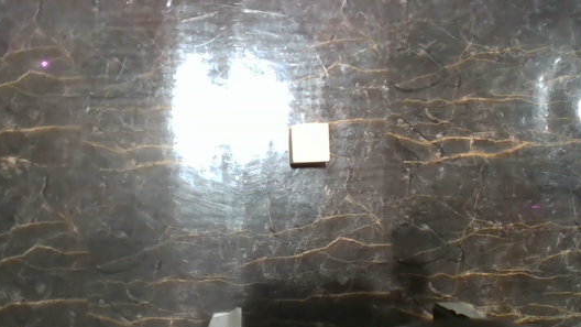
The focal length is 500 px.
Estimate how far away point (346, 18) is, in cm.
41.9
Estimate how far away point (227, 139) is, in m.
0.423
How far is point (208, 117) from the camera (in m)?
0.422
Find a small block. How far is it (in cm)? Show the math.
Pixel: (310, 152)
Edges: (289, 143), (329, 143)
Apparent span = 329 - 289 = 40 px
Real span ≈ 3.1 cm
Depth = focal length × real span / apparent span = 500 × 3.1 / 40 = 38.8 cm
